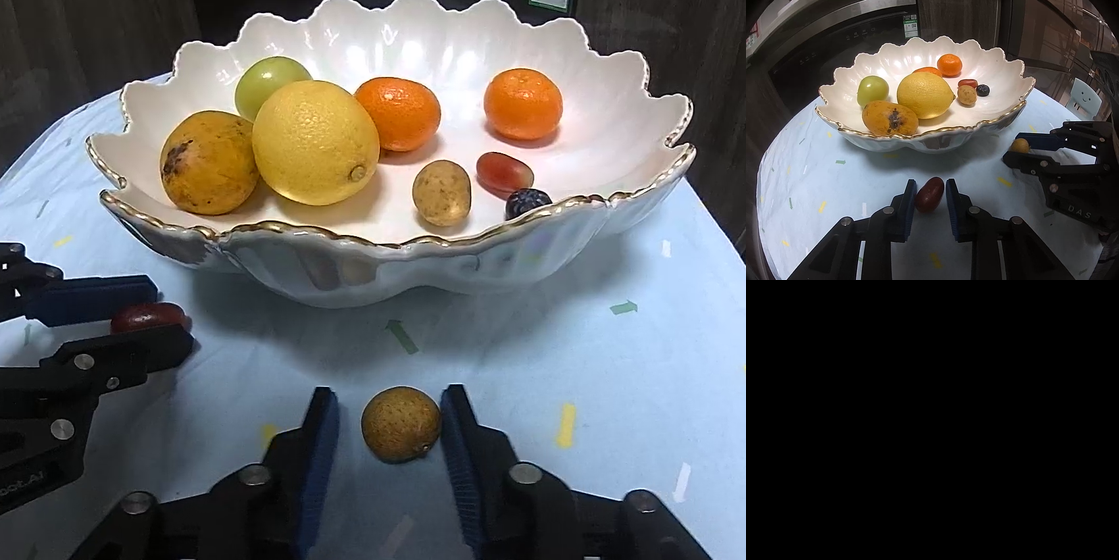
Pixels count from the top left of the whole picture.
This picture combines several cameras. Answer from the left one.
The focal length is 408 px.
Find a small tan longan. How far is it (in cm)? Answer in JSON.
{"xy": [400, 424], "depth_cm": 10.7}
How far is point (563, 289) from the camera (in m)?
0.152
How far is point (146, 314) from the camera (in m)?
0.139
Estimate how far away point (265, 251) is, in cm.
8.5
